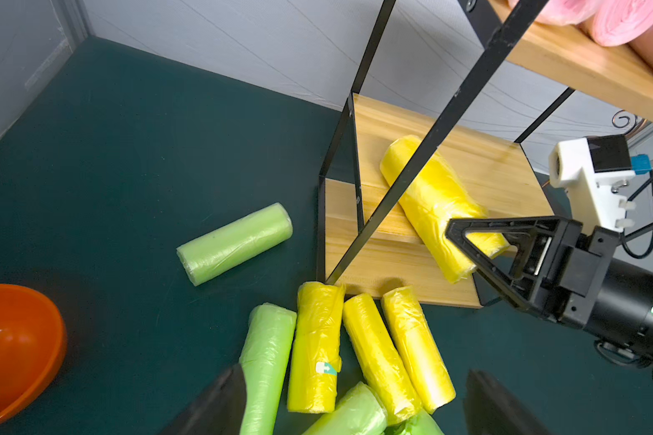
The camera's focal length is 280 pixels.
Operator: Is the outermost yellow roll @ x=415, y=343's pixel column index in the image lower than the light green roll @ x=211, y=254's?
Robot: No.
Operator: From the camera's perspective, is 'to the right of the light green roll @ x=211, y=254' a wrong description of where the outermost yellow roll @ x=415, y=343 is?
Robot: No.
